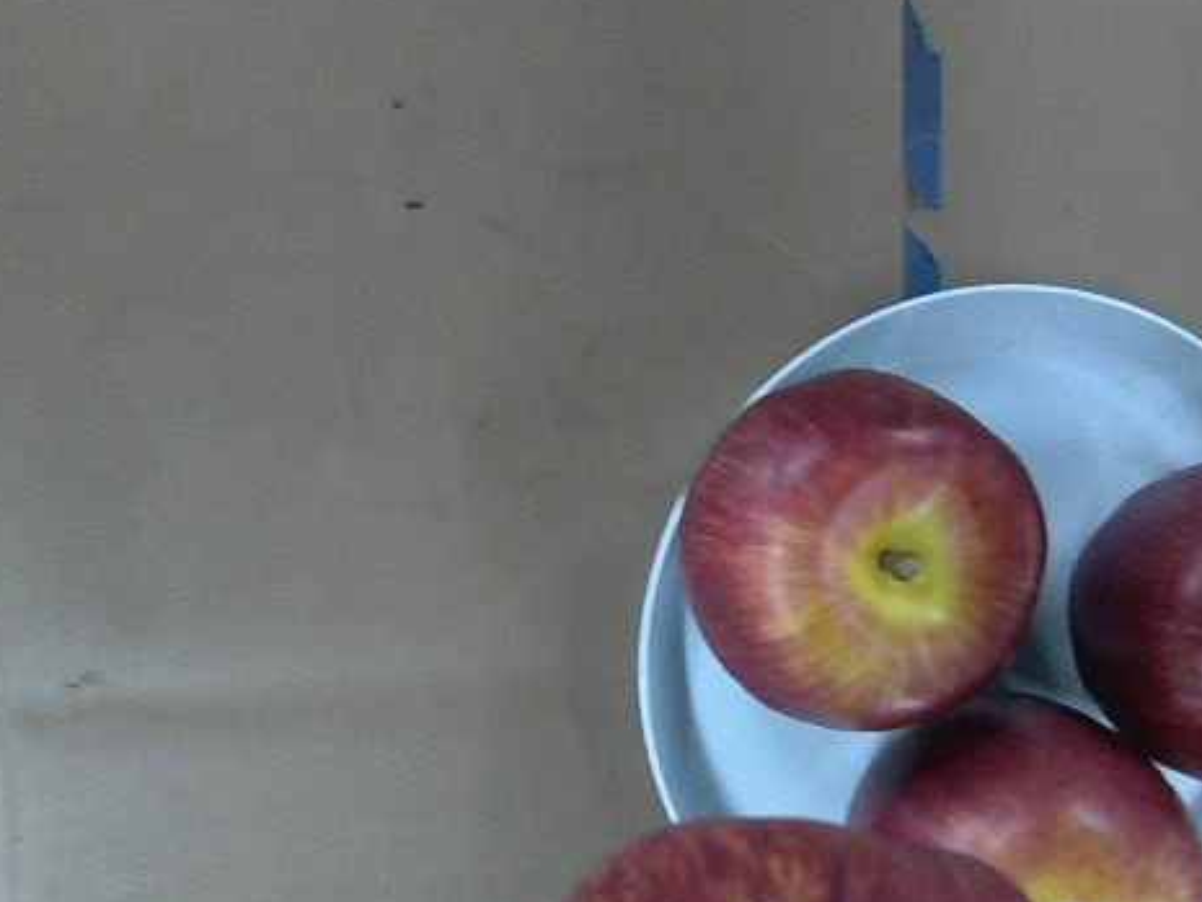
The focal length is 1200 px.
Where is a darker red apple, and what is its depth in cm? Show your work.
Pixel: (864, 528)
Endpoints: (699, 473), (1021, 634)
Apparent span = √((1021 - 699)² + (634 - 473)²) = 360 px
Actual span ≈ 7.4 cm
Depth = focal length · actual span / apparent span = 1200 · 7.4 / 360 = 24.7 cm
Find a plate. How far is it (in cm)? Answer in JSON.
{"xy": [1094, 386], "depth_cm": 30.4}
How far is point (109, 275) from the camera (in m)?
0.284
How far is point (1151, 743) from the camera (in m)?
0.270
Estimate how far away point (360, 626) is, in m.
0.297
